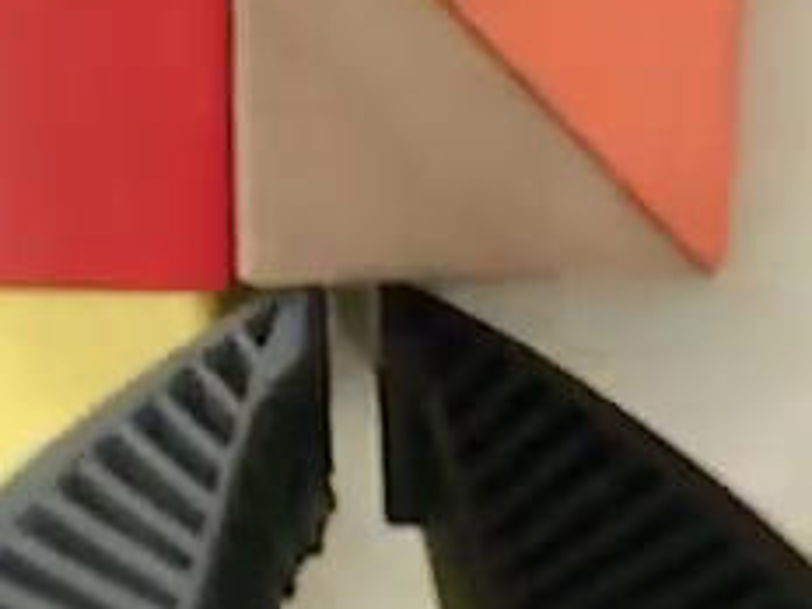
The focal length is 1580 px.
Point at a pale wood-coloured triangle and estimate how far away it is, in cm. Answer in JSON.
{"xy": [400, 155], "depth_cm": 11.6}
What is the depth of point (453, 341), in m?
0.113
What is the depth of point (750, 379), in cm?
12.5
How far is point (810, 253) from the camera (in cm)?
12.2
